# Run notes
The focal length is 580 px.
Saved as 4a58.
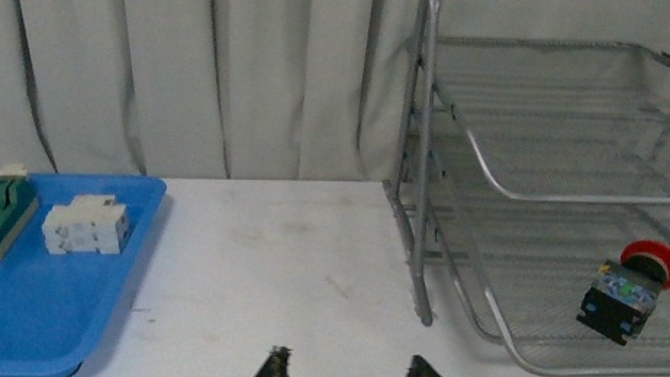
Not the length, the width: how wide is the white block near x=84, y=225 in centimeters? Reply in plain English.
The true width of the white block near x=84, y=225 is 8.3 cm.
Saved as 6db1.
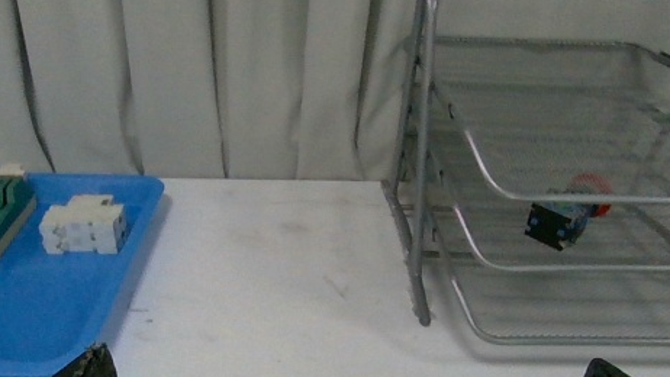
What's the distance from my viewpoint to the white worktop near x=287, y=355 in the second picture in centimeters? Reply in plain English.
The distance between the camera and the white worktop near x=287, y=355 in the second picture comes out to 47.5 cm.
